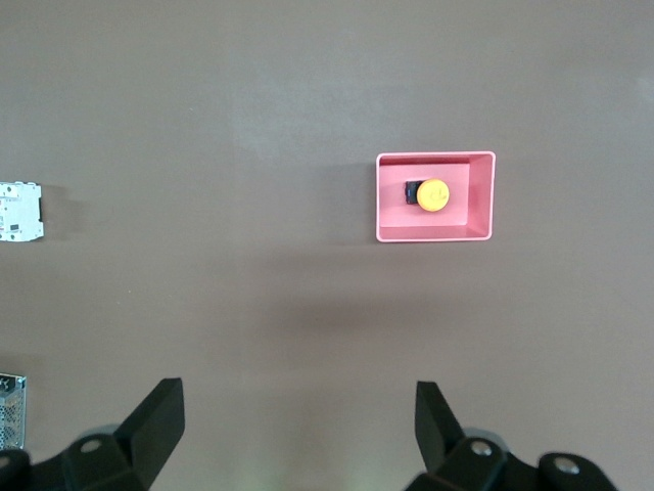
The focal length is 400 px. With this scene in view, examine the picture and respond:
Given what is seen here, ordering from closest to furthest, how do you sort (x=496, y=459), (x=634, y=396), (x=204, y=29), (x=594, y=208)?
(x=496, y=459) < (x=204, y=29) < (x=594, y=208) < (x=634, y=396)

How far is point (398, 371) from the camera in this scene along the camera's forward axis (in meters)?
0.603

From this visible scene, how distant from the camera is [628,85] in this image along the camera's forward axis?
52.3 centimetres

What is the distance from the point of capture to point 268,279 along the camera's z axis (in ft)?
1.903

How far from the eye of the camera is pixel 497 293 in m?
0.578

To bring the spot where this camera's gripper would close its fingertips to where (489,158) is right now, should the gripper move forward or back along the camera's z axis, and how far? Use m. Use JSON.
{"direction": "forward", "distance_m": 0.316}

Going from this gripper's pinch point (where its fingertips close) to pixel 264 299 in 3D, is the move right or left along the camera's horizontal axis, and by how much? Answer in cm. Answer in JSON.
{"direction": "left", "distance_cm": 8.6}

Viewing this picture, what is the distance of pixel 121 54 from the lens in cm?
52.6

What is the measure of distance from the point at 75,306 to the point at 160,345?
141 millimetres

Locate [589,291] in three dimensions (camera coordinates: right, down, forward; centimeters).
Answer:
(38.1, 6.4, 57.5)

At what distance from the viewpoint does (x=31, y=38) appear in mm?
524

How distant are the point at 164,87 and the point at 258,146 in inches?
5.86

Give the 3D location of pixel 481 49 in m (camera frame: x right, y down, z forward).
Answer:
(0.201, -0.261, 0.518)

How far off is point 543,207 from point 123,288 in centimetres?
62.1

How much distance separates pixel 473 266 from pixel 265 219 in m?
0.308

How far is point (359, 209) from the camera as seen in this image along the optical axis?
55.9 cm

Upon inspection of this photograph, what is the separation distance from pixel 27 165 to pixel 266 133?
34.4 cm

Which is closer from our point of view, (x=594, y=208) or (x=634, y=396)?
(x=594, y=208)

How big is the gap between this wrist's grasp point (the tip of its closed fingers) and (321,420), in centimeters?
50.4

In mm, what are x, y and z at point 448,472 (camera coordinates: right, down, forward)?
(29, 55, 95)

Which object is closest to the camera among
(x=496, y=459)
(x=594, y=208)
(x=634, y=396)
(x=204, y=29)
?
(x=496, y=459)

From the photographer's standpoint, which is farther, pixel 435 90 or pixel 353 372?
pixel 353 372

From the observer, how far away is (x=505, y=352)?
0.595 m

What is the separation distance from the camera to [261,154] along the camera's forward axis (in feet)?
1.796

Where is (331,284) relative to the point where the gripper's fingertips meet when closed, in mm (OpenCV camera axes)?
(14, -5, 416)

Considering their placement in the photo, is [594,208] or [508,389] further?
[508,389]

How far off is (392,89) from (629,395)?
0.585 meters
